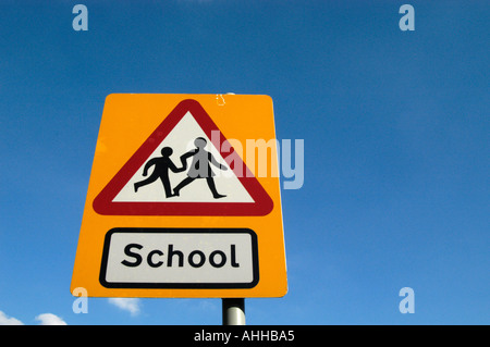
* **depth reading for the point at column 163, row 193:** 1.6 m
* **the red warning triangle at column 175, row 203 depth value:** 1.5 m
* **the point at column 181, row 144 depth (from camera):** 1.7 m
